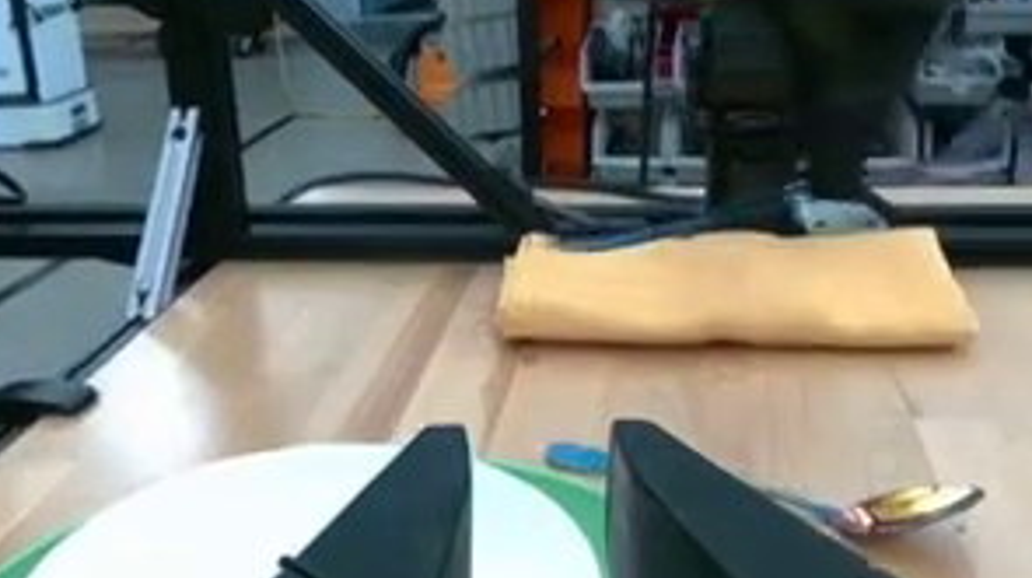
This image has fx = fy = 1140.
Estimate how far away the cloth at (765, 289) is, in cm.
60.5
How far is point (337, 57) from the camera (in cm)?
73.1
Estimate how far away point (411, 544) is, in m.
0.078
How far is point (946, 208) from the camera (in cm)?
74.1
